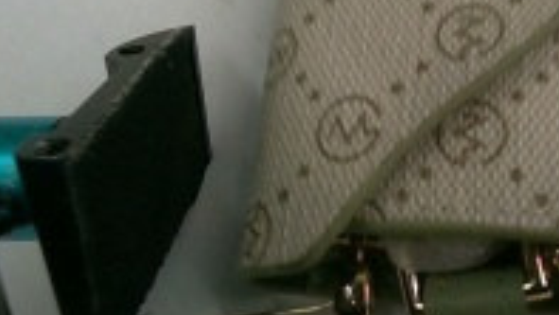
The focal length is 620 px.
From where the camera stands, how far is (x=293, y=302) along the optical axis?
9.3cm

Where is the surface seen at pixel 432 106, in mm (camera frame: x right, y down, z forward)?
(18, -6, 69)

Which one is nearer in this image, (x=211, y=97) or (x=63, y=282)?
(x=63, y=282)

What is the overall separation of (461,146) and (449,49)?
1.2 centimetres

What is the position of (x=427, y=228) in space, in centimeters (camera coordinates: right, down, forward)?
(1.7, 0.8, 7.0)

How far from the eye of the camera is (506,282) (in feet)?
0.24

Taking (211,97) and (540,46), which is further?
(211,97)

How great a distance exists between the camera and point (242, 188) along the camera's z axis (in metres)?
0.10

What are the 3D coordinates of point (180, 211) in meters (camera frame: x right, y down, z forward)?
(-0.013, 0.007, 0.090)

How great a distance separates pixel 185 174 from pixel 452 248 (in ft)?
0.12

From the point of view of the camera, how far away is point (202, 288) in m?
0.10

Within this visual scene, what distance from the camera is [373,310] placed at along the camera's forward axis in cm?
9.2

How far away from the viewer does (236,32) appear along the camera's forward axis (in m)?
0.11

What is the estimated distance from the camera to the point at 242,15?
107 millimetres

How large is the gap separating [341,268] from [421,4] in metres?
0.04

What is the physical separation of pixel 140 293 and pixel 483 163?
4.3cm

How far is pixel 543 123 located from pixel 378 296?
34 millimetres

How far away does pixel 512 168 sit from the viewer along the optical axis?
2.69 inches

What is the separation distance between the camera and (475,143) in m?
0.07

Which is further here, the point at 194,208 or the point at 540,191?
the point at 194,208
